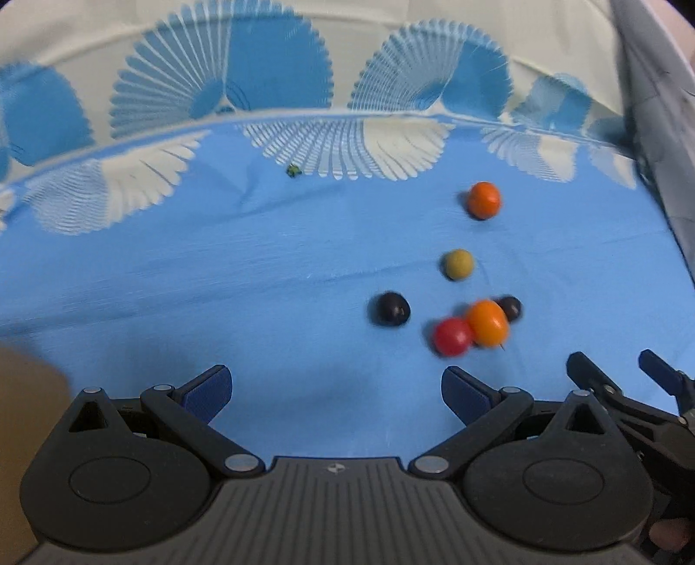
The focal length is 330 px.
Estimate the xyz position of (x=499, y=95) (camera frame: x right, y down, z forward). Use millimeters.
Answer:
(253, -309, 396)

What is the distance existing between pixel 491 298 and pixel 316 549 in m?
0.27

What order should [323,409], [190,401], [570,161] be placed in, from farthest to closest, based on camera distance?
[570,161] → [323,409] → [190,401]

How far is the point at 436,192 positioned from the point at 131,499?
0.34 meters

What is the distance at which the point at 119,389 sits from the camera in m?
0.19

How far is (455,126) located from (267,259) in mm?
323

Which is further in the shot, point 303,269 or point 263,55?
point 263,55

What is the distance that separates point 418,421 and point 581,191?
0.44 meters

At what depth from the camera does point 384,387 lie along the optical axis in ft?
0.72

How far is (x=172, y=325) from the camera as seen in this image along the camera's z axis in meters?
0.22

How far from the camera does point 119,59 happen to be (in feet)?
0.71

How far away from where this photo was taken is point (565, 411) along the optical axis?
72 mm

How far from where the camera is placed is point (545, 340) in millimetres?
251

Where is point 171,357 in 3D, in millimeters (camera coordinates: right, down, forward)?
(-122, 48, 209)

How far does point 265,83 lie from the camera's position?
312 millimetres

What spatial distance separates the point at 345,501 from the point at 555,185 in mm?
489

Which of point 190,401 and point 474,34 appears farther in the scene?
point 474,34

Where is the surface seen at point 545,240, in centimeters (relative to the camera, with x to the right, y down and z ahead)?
(23.6, -5.9, 31.4)

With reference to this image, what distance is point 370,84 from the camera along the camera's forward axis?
353 mm

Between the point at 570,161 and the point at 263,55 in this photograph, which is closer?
the point at 263,55

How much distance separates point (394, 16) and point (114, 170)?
373mm

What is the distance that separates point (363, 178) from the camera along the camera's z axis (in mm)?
314

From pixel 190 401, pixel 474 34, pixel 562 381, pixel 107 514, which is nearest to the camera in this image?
pixel 107 514
